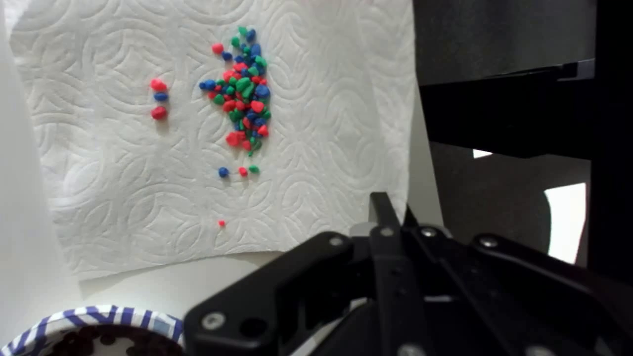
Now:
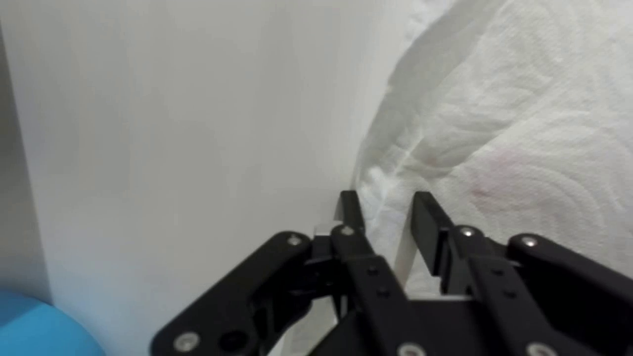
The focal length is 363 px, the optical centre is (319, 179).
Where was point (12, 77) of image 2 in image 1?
out of view
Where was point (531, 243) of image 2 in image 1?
on the gripper
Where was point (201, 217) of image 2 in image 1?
out of view
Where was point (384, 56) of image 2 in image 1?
out of view
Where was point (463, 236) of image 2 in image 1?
on the gripper
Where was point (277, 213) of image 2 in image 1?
out of view
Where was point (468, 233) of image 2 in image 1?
on the gripper
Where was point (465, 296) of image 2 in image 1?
on the gripper
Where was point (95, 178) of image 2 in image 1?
out of view
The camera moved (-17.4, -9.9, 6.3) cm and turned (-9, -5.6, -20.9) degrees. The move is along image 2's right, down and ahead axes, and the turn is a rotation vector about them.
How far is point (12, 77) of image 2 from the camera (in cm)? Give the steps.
Match in image 1: out of view, so can't triangulate
Depth ≈ 14.9 cm
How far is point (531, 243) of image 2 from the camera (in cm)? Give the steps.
Match in image 1: it moves with the camera, so can't triangulate
Depth ≈ 11.8 cm
